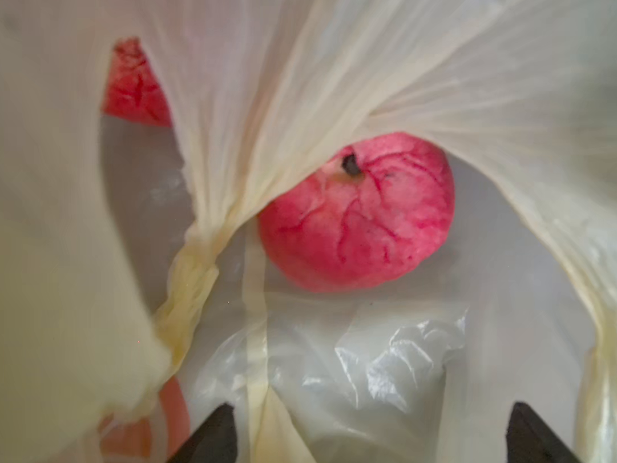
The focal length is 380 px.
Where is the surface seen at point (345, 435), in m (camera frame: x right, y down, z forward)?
(0.017, 0.082, 0.170)

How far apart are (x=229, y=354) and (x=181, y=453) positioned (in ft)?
0.278

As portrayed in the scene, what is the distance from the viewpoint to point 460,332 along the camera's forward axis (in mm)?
163

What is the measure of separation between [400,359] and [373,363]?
0.039 ft

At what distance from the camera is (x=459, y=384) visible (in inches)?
6.51

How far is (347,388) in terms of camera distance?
0.553 ft

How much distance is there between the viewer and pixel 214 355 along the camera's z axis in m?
0.170

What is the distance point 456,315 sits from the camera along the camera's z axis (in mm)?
163

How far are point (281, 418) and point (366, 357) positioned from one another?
0.042 m

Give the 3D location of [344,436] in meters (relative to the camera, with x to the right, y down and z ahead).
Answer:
(0.017, 0.082, 0.170)

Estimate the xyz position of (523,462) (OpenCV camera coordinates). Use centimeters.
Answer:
(4.8, 4.8, 8.1)

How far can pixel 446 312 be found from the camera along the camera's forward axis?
16.3cm

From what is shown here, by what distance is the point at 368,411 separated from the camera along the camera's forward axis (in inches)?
6.64

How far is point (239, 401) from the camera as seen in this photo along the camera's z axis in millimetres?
171

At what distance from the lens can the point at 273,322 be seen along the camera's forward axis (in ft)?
0.548

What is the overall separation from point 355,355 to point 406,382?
26 millimetres

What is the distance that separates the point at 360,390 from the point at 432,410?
3.4 centimetres
